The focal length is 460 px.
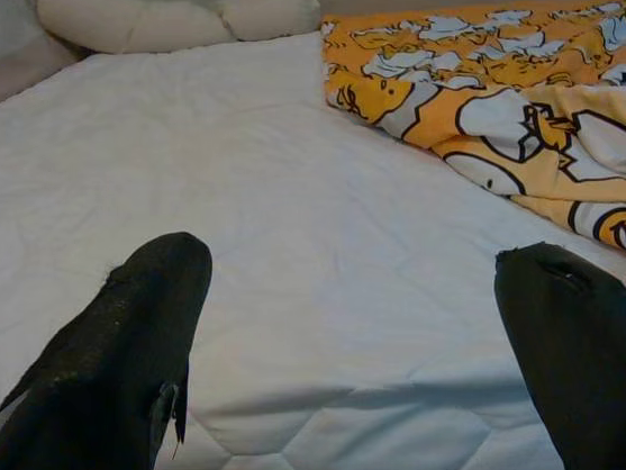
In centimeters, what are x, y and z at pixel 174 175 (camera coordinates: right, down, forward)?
(-19.1, -8.1, 64.2)

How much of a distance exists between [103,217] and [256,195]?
188 mm

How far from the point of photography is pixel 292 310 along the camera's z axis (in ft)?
1.341

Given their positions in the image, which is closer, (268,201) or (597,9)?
(268,201)

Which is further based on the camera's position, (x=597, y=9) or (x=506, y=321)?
(x=597, y=9)

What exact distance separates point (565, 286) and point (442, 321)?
0.317 meters

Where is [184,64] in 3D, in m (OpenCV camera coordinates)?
(-0.312, -0.414, 1.123)

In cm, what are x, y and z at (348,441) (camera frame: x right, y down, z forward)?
(2.6, 14.9, 33.7)

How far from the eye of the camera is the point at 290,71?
0.977 m

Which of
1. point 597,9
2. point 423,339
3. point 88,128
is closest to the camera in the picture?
point 423,339

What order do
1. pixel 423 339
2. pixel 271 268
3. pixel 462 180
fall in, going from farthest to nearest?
pixel 462 180, pixel 271 268, pixel 423 339

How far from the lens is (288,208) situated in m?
0.543

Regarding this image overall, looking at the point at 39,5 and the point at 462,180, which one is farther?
the point at 39,5

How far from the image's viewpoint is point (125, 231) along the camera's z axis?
0.539 metres

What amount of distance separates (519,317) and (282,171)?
543 mm

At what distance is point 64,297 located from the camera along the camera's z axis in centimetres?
45.5

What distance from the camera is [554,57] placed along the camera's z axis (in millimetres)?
837

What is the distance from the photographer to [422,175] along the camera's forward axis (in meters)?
0.570

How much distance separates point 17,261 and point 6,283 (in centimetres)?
3.8

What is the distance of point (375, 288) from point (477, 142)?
0.257m

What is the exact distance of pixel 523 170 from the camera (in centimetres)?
51.4

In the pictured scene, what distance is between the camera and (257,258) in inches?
18.66

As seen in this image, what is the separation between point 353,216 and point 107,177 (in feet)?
1.216
